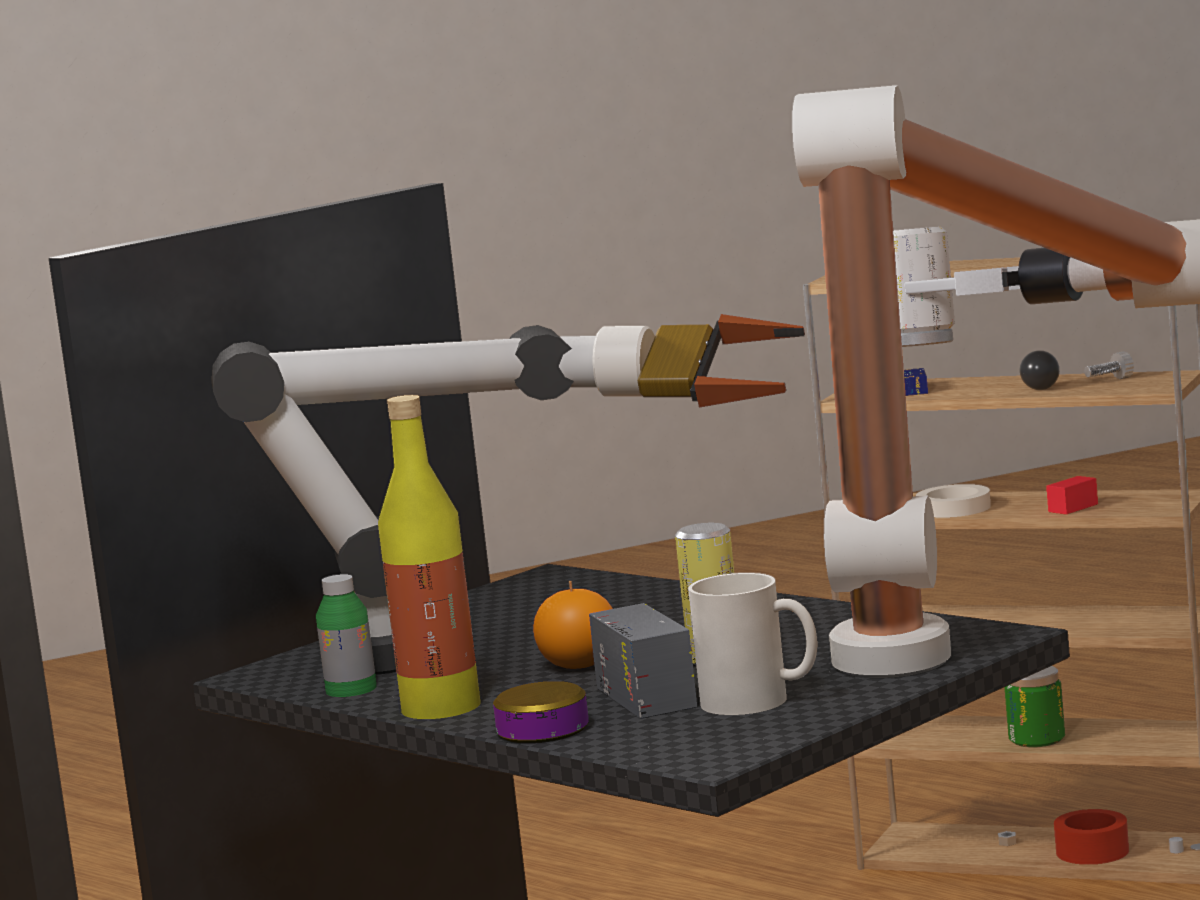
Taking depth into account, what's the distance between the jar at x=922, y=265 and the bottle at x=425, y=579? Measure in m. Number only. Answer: 0.72
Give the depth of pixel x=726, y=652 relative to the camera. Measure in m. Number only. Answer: 2.50
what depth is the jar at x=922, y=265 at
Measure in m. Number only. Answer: 2.97
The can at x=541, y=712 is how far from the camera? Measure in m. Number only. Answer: 2.48
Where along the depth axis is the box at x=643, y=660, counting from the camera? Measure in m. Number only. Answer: 2.52
